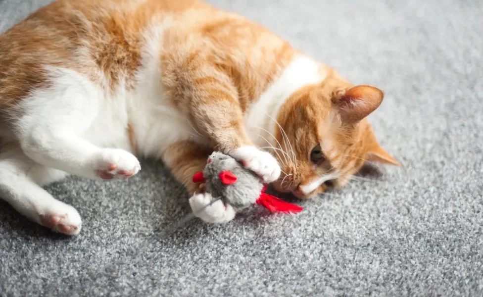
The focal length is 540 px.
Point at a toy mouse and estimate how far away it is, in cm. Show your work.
Position in the image: (238, 185)
Edge pixels: (205, 168), (299, 212)
Size in the image = √((299 − 205)² + (212 − 168)²) = 104 px
Real size ≈ 9.0 cm
Distance = focal length × real size / size in the image = 540 × 9.0 / 104 = 46.7 cm
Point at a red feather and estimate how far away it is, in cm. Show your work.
Position in the image: (277, 204)
Edge pixels: (257, 199), (301, 211)
Size in the image = √((301 − 257)² + (211 − 199)²) = 46 px
Real size ≈ 4.2 cm
Distance = focal length × real size / size in the image = 540 × 4.2 / 46 = 49.3 cm
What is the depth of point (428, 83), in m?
0.689
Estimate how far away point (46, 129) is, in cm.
48.1
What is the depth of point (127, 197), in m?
0.514
